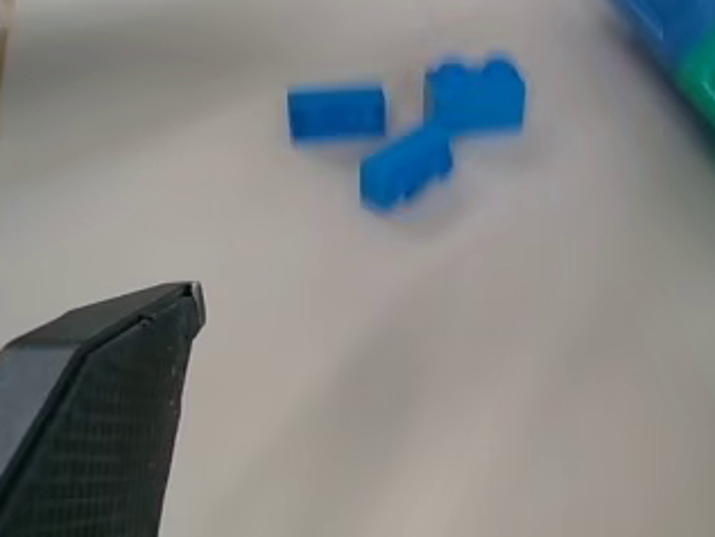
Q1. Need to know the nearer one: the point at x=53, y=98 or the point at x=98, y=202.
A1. point at x=98, y=202

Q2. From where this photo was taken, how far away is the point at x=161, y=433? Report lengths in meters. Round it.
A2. 0.09

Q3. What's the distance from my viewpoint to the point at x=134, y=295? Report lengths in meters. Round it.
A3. 0.09

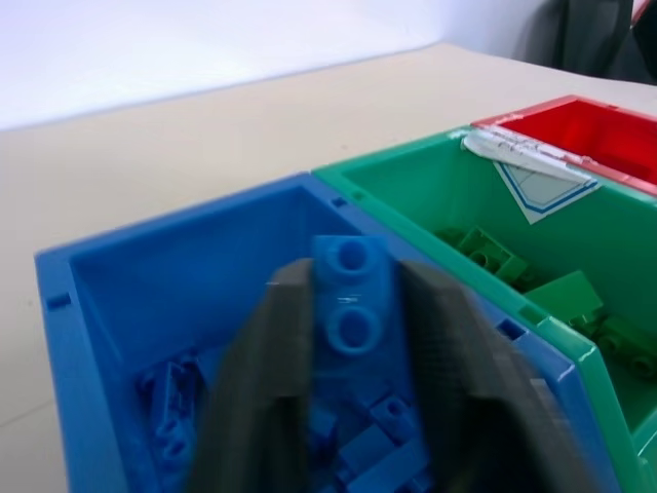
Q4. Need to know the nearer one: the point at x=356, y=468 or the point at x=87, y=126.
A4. point at x=356, y=468

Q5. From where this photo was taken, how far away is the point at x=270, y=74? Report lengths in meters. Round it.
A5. 0.57

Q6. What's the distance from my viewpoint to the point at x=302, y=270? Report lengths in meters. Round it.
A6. 0.09

